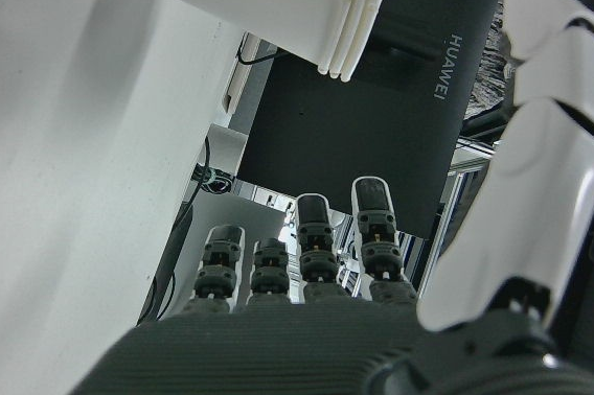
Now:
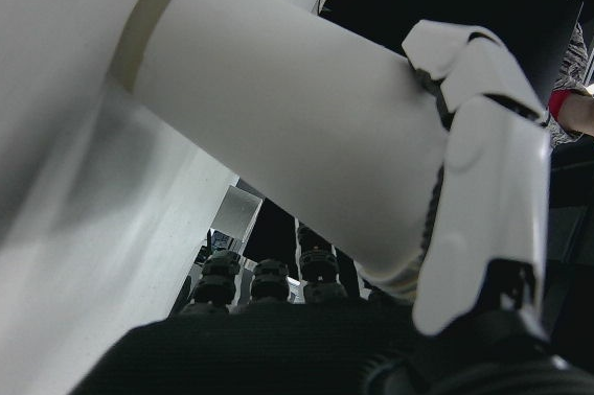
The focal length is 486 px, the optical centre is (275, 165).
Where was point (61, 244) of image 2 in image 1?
[116, 61]
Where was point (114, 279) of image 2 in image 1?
[144, 126]
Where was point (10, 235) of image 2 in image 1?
[94, 33]
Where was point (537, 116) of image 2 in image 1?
on the gripper
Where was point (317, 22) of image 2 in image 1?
out of view
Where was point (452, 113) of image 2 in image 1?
on the gripper
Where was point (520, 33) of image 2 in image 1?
out of view
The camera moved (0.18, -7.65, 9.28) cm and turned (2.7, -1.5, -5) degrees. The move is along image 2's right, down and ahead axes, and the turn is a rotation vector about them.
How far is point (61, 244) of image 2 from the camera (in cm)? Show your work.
Same point in image 1: (116, 61)
Lens distortion: small
Corrected for the turn = (116, 61) rotated by (-2.7, 1.5, 5) degrees = (140, 73)
Disparity in y = 73 − 244 = -171 px
Pixels from centre = 73 − 165 = -92 px
Depth = (focal length × move down − pixels from centre × move ahead) ÷ disparity = (486 × (-7.65) − (-92) × 9.28) ÷ (-171) = (-3717.9 − (-853.76)) ÷ (-171) = -2864.14 ÷ (-171) = 16.7 cm
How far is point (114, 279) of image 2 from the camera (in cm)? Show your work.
Same point in image 1: (144, 126)
Lens distortion: small
Corrected for the turn = (144, 126) rotated by (-2.7, 1.5, 5) degrees = (161, 139)
Disparity in y = 139 − 279 = -140 px
Pixels from centre = 139 − 165 = -26 px
Depth = (focal length × move down − pixels from centre × move ahead) ÷ disparity = (486 × (-7.65) − (-26) × 9.28) ÷ (-140) = (-3717.9 − (-241.28)) ÷ (-140) = -3476.62 ÷ (-140) = 24.8 cm
